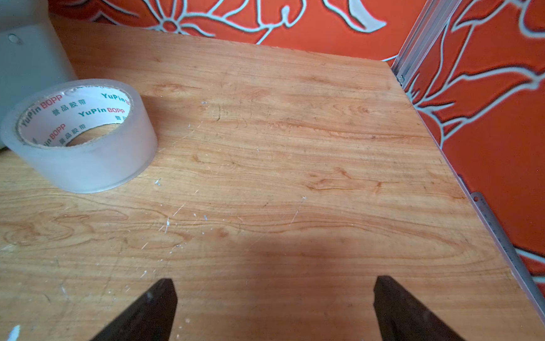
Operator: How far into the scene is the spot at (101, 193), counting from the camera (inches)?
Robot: 7.4 in.
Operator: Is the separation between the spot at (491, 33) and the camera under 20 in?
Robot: Yep.
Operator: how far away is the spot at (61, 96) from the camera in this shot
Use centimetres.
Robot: 19.6 cm.
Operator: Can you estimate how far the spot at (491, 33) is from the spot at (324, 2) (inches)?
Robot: 9.7 in.
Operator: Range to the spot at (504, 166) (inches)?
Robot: 10.4 in.
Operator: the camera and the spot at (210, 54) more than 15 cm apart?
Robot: Yep.
